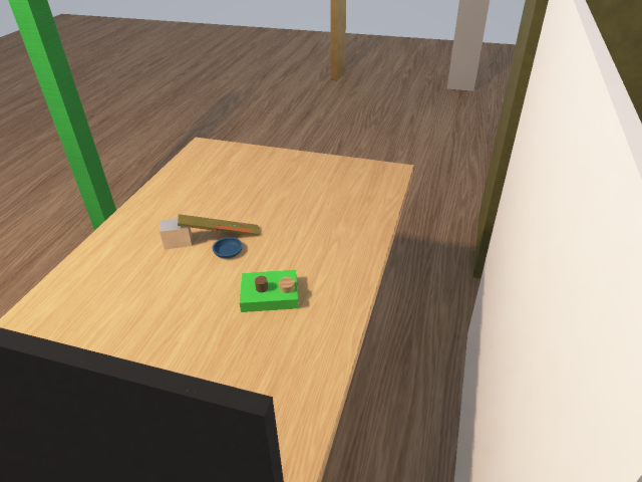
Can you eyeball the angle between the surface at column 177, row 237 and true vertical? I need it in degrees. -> 0
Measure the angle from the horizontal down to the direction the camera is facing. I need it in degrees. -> 38
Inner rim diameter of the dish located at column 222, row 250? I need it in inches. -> 2.6
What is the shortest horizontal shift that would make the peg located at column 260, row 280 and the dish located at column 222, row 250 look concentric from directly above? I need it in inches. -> 7.8
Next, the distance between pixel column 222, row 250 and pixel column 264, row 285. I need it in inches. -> 8.9
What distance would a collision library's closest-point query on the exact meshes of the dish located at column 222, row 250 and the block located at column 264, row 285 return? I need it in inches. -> 3.5
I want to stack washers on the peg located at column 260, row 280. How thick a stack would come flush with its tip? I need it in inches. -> 1.0
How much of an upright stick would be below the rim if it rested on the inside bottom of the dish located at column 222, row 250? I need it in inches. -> 0.5
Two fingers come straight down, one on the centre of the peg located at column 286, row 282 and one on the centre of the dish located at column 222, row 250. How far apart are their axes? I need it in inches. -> 9.1
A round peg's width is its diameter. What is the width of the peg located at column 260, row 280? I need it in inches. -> 1.1
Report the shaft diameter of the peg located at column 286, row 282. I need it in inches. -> 1.3
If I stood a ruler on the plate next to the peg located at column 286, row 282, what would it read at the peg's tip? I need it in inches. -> 0.7
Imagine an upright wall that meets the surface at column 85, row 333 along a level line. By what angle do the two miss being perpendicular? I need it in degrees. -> 0
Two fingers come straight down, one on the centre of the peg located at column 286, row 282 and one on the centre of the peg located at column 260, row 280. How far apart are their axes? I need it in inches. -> 2.2
